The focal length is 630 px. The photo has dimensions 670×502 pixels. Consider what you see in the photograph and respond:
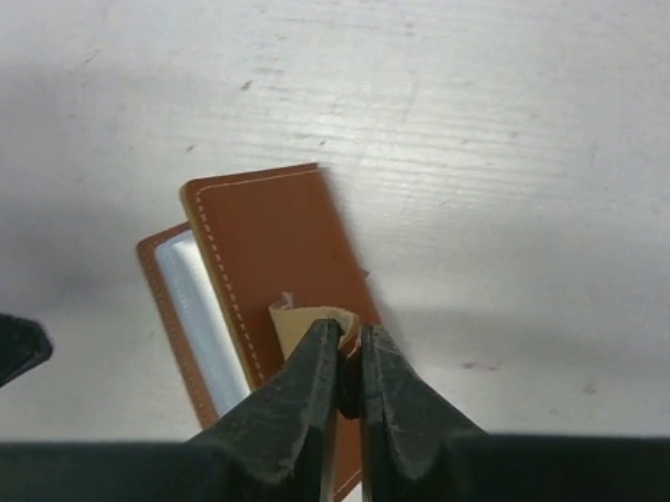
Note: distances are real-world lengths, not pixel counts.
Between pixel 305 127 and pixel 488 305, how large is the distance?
0.320 ft

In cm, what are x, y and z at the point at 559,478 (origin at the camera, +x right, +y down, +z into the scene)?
(1.2, 1.2, 3.2)

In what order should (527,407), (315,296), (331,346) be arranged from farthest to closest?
(527,407) → (315,296) → (331,346)

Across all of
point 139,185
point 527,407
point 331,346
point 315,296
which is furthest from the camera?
point 139,185

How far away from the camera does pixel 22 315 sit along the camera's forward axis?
0.28 m

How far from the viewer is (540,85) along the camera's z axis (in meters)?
0.22

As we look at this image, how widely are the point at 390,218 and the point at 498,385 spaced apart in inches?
2.96

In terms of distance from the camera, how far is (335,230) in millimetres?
233

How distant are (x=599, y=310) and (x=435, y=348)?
0.06m

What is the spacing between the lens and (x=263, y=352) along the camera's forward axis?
17.4 cm

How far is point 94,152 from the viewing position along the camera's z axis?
0.27 metres

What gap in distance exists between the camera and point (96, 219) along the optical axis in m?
0.27

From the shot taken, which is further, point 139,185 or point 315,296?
point 139,185

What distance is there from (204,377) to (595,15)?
8.00 inches

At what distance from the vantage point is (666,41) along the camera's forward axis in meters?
0.21

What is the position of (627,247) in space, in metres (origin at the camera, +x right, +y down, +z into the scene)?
(0.105, -0.001, 0.220)

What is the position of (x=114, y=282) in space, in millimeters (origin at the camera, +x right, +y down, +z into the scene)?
(-92, 13, 267)

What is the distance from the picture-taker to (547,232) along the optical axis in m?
0.23

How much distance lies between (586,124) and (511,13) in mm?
49

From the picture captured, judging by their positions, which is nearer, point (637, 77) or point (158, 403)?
point (637, 77)

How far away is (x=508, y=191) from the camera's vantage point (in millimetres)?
228

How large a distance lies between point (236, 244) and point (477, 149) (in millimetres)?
99
